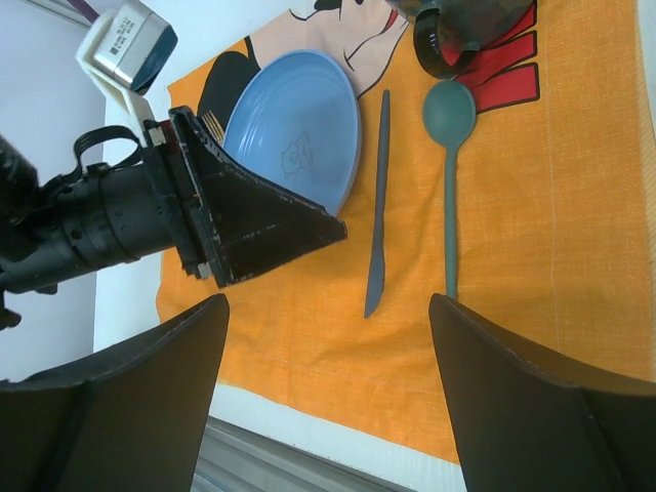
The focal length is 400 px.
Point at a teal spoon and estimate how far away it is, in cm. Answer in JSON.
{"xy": [449, 108], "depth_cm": 27.7}
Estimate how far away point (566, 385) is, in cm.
6.4
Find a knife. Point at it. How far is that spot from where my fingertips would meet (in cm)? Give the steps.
Where the fingertips would meet: at (325, 298), depth: about 14.9 cm
Knife: at (376, 265), depth: about 32.8 cm
Forward = object depth - fingertip depth = 32.8 - 14.9 = 17.9 cm
Right of the fingertips: about 4.0 cm
Down from the fingertips: about -0.6 cm
Straight-line distance = sqrt(forward^2 + right^2 + down^2) = sqrt(17.9^2 + 4.0^2 + (-0.6)^2) = 18.4 cm
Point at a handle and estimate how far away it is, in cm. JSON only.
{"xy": [432, 58], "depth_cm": 23.5}
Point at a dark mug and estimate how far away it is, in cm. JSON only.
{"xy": [458, 26], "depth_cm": 25.4}
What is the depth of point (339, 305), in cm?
35.1
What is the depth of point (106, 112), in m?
0.813
